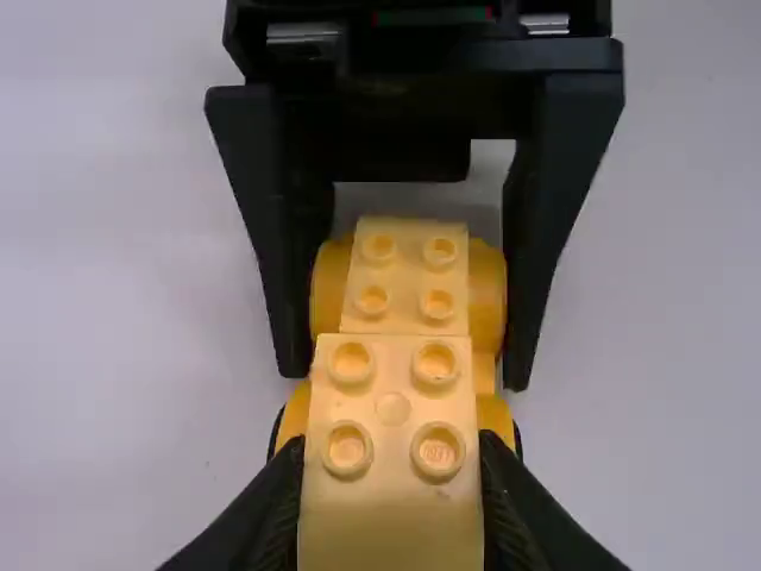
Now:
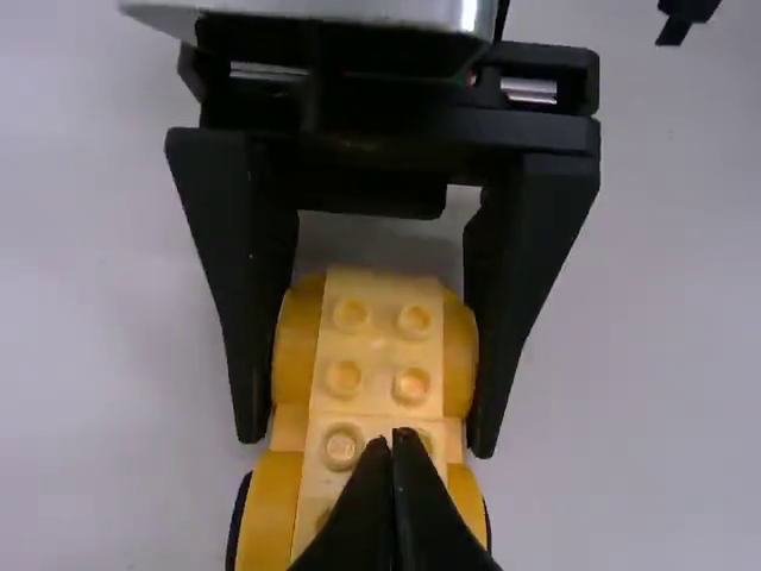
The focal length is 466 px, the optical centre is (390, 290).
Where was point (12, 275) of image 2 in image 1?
[103, 255]
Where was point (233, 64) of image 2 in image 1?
[270, 28]
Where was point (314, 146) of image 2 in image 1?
[344, 93]
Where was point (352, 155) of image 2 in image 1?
[378, 98]
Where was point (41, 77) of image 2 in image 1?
[119, 100]
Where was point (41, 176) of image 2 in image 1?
[122, 176]
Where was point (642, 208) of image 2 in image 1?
[682, 152]
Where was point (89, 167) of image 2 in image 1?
[160, 164]
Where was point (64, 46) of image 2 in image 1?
[137, 73]
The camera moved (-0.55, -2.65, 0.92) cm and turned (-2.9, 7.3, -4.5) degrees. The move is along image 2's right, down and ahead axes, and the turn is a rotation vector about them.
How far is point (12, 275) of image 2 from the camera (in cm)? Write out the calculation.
In image 1: (103, 255)
Lens distortion: small
With the camera's turn undone = (103, 255) rotated by (2.9, -7.3, 4.5) degrees = (16, 199)
Shift in y = 199 - 275 = -76 px
Pixels from centre = 199 - 290 = -91 px
Depth = (focal length · move down - pixels from centre · move ahead) / shift = (466 · (-2.65) - (-91) · 0.92) / (-76) = (-1234.9 - (-83.72)) / (-76) = -1151.18 / (-76) = 15.1 cm
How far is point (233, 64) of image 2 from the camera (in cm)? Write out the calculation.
In image 1: (270, 28)
Lens distortion: small
With the camera's turn undone = (270, 28) rotated by (2.9, -7.3, 4.5) degrees = (223, -27)
Shift in y = -27 - 64 = -91 px
Pixels from centre = -27 - 290 = -317 px
Depth = (focal length · move down - pixels from centre · move ahead) / shift = (466 · (-2.65) - (-317) · 0.92) / (-91) = (-1234.9 - (-291.64)) / (-91) = -943.26 / (-91) = 10.4 cm
